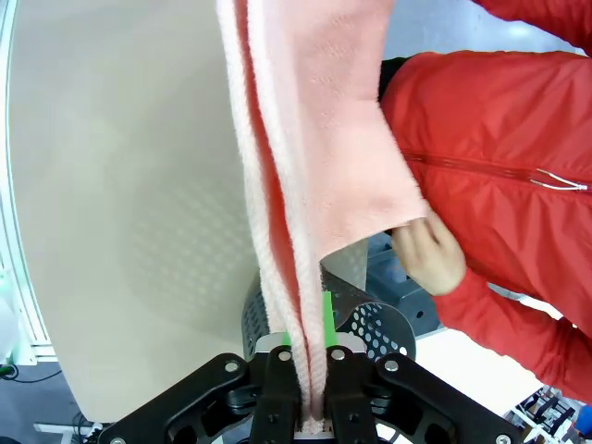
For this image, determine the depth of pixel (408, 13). About 141.6 centimetres from the camera.
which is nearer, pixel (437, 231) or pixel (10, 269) Closer: pixel (437, 231)
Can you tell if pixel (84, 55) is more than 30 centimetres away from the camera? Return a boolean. true
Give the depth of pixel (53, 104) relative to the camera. Depth: 38.0 centimetres.
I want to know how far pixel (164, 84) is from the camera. Maybe 43.1 centimetres.
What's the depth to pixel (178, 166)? The depth is 46.8 centimetres.
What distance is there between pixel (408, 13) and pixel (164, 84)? 154.2 centimetres
